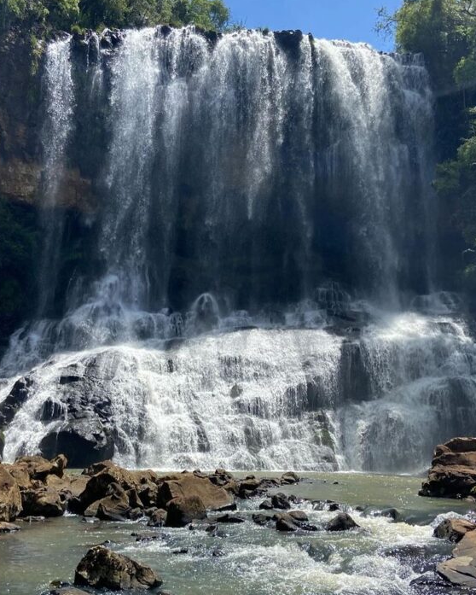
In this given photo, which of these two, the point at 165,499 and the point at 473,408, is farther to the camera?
the point at 473,408

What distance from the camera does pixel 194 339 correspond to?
1254 inches

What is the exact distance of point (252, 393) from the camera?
90.8 ft

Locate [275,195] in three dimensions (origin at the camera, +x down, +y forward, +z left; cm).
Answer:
(-610, 3971, -228)

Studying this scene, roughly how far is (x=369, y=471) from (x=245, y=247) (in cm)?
1742

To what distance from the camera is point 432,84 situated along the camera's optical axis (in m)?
41.4

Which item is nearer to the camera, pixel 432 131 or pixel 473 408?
pixel 473 408

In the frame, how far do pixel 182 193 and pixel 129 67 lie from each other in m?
8.04

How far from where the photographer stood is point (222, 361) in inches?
1158

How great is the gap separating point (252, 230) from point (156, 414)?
1635cm

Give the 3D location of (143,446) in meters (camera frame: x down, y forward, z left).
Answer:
(5.69, 25.09, 3.62)

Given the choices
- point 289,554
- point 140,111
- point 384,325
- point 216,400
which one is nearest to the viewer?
point 289,554

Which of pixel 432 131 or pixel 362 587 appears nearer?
pixel 362 587

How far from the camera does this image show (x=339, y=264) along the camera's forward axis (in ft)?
129

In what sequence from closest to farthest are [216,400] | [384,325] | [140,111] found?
1. [216,400]
2. [384,325]
3. [140,111]

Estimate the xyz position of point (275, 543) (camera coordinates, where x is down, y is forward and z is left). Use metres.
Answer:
(4.20, 11.18, -0.63)

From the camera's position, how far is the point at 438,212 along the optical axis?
39.2 m

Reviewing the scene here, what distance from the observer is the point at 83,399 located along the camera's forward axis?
25.8 meters

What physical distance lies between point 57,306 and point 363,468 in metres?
19.5

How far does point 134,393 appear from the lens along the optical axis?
88.0 ft

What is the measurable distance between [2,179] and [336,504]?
94.7 ft

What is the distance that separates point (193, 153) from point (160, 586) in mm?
33113

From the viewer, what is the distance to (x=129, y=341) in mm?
32884
